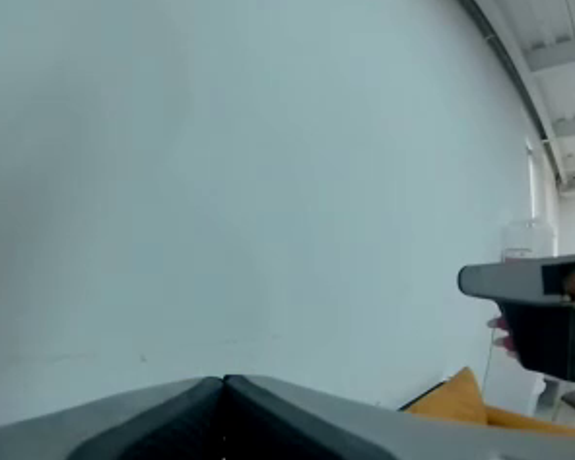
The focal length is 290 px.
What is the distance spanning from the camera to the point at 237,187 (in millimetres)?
490

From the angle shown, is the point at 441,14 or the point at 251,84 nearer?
the point at 251,84

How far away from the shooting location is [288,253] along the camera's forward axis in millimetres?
555

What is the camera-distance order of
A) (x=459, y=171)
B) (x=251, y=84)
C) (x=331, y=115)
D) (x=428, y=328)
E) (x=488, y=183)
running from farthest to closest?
(x=488, y=183) → (x=459, y=171) → (x=428, y=328) → (x=331, y=115) → (x=251, y=84)

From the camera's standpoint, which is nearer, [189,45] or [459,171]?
[189,45]

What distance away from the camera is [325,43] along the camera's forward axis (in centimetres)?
66.1

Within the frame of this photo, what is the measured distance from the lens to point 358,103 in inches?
28.38

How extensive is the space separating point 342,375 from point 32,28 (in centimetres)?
88.8

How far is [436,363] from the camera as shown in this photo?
3.194ft

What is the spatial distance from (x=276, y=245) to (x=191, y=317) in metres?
0.20

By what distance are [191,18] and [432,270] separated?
3.104 feet

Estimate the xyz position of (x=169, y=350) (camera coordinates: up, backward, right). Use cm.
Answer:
(-18.7, -40.2, -17.5)

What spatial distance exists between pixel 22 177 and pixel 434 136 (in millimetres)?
1140

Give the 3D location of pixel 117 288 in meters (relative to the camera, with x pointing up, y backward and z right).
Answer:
(-0.082, -0.357, -0.234)

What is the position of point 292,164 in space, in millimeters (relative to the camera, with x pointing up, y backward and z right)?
(129, -570, 11)

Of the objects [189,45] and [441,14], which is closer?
[189,45]

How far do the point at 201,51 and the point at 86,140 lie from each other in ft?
0.84

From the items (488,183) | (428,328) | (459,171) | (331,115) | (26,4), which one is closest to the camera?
(26,4)

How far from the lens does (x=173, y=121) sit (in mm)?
419

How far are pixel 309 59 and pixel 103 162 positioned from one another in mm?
503

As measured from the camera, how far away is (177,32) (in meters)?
0.42

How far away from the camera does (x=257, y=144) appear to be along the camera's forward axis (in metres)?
0.52

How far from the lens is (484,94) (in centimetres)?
154.4
